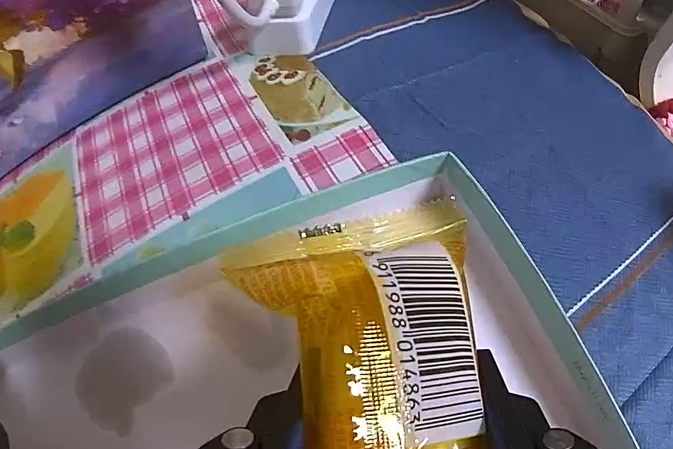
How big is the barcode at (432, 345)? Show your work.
Actual size ≈ 4.8 cm
Endpoints: (407, 247), (456, 439)
Size in the image = √((456 − 407)² + (439 − 247)²) = 198 px
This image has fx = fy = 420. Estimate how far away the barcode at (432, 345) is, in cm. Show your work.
Distance = focal length × actual size / size in the image = 420 × 4.8 / 198 = 10.2 cm
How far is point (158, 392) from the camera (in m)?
0.155
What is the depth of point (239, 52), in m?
0.272
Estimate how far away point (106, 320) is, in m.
0.165
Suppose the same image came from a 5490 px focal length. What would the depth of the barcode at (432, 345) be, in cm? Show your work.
Distance = focal length × actual size / size in the image = 5490 × 4.8 / 198 = 133.1 cm
